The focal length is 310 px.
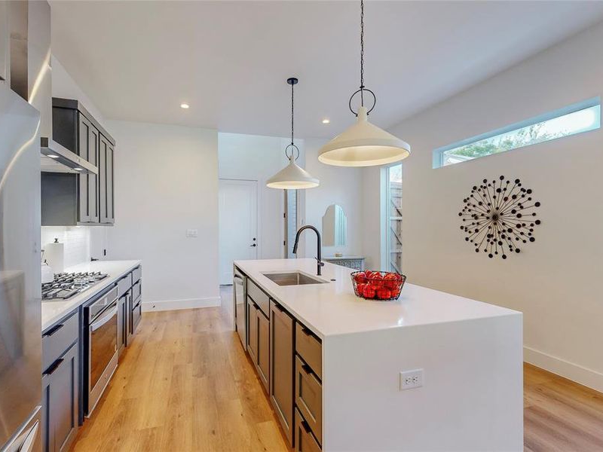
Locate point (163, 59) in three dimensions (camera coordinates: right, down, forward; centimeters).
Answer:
(-123, -149, 276)

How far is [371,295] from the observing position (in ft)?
5.89

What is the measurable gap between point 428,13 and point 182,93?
101 inches

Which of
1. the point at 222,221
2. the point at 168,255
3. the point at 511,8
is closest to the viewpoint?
the point at 511,8

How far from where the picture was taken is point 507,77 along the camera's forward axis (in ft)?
10.2

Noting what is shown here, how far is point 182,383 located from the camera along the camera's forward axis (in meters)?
2.48

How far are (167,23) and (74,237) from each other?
7.72ft

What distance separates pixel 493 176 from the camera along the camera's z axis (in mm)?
3264

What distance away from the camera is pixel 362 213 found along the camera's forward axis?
5.64 m

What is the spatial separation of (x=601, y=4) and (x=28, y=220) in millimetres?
3577

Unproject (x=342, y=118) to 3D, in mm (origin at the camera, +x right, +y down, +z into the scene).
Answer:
(574, -1509, 4394)

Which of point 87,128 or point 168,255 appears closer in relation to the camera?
point 87,128

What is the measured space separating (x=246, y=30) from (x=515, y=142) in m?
2.75

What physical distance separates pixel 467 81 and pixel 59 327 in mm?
4019

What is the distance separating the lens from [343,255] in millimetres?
5507

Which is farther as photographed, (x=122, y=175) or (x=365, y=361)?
(x=122, y=175)

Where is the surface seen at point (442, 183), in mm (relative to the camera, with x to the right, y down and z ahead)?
(1769, -534, 3948)

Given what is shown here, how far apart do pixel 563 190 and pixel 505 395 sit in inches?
79.9

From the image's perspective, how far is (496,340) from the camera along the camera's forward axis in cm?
149

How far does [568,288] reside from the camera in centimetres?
264

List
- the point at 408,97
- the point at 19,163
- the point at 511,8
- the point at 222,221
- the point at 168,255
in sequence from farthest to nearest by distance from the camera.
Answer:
1. the point at 222,221
2. the point at 168,255
3. the point at 408,97
4. the point at 511,8
5. the point at 19,163

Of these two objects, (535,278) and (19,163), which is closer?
(19,163)

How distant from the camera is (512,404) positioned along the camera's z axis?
4.97 feet
